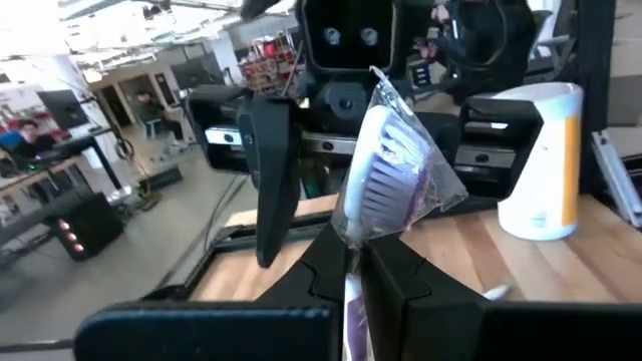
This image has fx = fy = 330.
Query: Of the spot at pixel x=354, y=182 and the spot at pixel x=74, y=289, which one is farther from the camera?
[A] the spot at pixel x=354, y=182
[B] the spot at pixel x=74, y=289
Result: [B]
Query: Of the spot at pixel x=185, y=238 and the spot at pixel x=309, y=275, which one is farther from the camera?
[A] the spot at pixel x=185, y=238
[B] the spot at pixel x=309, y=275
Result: [A]
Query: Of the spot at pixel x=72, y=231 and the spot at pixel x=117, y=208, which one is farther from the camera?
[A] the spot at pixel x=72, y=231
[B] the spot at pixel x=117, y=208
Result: [B]
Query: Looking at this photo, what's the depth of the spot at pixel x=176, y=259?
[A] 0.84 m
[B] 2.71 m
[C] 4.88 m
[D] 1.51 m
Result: [B]
